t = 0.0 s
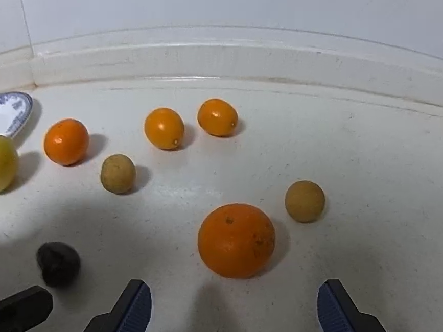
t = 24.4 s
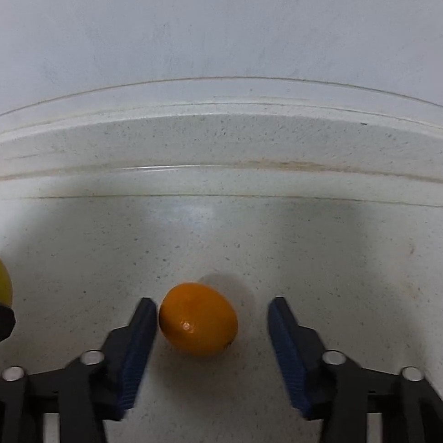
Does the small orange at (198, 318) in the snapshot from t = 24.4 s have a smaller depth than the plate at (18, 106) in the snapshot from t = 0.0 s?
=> yep
